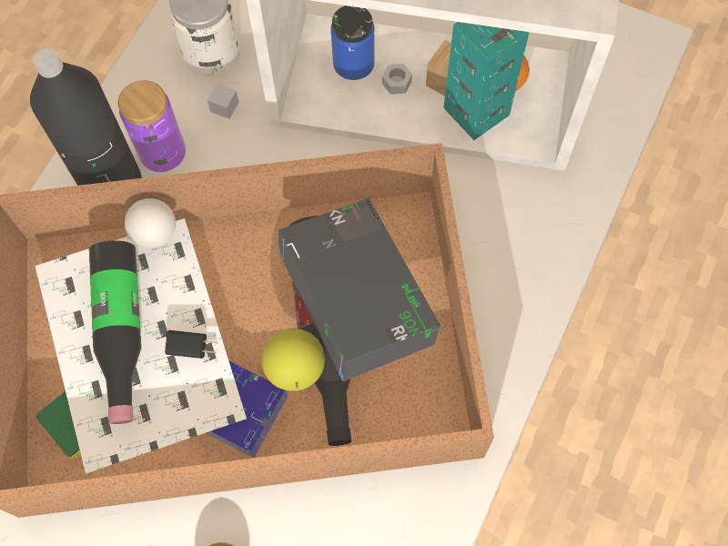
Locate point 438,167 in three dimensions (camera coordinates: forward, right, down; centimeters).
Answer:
(132.4, 9.8, -13.9)

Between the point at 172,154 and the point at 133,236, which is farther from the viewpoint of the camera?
the point at 172,154

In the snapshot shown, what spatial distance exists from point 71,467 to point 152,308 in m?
0.229

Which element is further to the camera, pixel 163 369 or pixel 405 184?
pixel 405 184

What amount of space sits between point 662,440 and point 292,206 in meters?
0.950

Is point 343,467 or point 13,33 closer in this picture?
point 343,467

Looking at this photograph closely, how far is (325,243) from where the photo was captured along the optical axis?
126.5cm

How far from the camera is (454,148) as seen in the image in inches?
57.25

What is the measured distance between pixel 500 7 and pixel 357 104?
0.364m

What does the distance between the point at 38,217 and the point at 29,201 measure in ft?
0.163

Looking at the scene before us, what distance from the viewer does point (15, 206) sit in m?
1.326

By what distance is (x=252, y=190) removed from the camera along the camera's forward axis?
1.370m

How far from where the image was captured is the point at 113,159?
1.336 metres

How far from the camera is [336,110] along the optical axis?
1.478m

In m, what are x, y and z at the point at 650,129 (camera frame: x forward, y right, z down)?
(1.479, 0.422, -0.211)

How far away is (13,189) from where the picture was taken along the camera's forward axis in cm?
216.4

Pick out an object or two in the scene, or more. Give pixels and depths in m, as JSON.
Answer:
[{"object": "box", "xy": [357, 288], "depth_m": 1.235}, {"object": "jar", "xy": [353, 42], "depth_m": 1.406}]

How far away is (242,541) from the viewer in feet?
4.146
